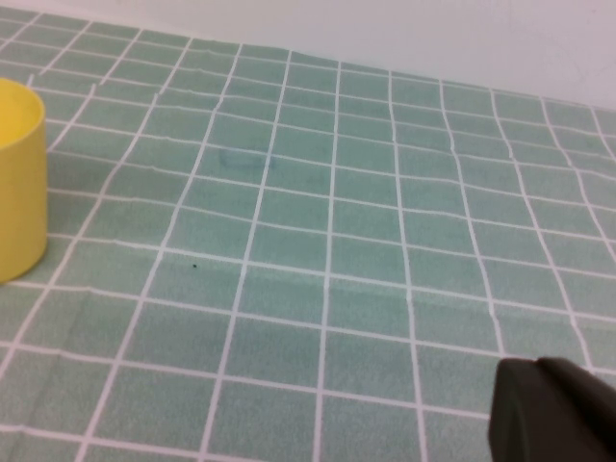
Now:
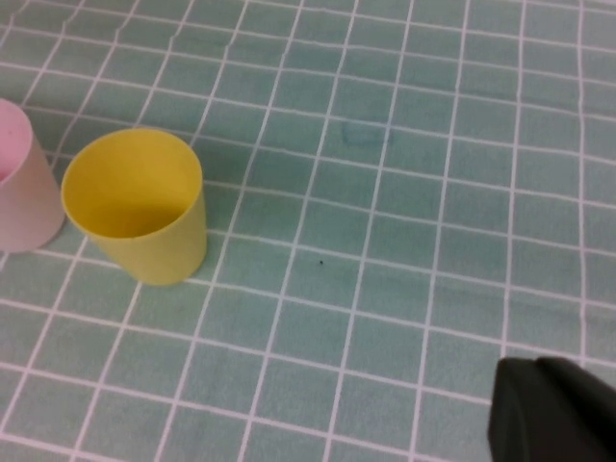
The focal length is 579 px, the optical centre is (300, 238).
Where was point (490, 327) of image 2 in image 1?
[396, 327]
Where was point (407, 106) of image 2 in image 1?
[287, 141]
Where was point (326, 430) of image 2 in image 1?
[197, 449]
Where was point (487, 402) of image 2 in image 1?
[404, 404]
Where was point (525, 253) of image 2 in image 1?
[421, 259]
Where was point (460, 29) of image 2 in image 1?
[333, 93]
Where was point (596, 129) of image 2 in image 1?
[471, 165]
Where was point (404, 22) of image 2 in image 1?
[280, 85]
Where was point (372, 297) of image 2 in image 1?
[256, 299]
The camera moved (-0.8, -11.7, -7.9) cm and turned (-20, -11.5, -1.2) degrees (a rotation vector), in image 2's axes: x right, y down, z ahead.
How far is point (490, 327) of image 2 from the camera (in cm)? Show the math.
Match in image 1: (396, 327)
Lens distortion: small
Corrected for the turn = (396, 327) rotated by (20, 11.5, 1.2) degrees = (524, 125)
Shift in y = 125 - 327 = -202 px
Pixels from centre = 125 - 238 = -113 px
Depth = (focal length · move down - pixels from centre · move ahead) / shift = (579 · (-11.7) - (-113) · (-7.9)) / (-202) = (-6774.3 - 892.7) / (-202) = -7667 / (-202) = 38.0 cm
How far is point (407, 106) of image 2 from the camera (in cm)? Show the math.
Match in image 1: (287, 141)
Lens distortion: small
Corrected for the turn = (287, 141) rotated by (20, 11.5, 1.2) degrees = (417, -93)
Shift in y = -93 - 106 = -199 px
Pixels from centre = -93 - 238 = -331 px
Depth = (focal length · move down - pixels from centre · move ahead) / shift = (579 · (-11.7) - (-331) · (-7.9)) / (-199) = (-6774.3 - 2614.9) / (-199) = -9389.2 / (-199) = 47.2 cm
